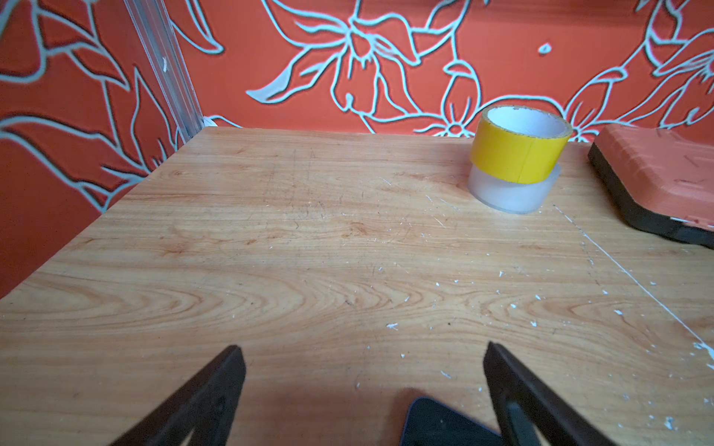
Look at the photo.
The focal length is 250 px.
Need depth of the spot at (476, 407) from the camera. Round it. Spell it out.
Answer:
sixteen centimetres
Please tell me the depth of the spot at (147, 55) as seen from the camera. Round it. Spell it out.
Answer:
thirty-six centimetres
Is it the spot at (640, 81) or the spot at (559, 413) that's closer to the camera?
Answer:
the spot at (559, 413)
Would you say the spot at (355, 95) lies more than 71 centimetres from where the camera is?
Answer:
no
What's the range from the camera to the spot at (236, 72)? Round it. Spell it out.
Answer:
forty-four centimetres
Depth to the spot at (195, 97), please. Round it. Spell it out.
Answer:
forty-five centimetres
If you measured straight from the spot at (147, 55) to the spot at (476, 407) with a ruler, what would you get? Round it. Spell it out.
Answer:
fifty-five centimetres
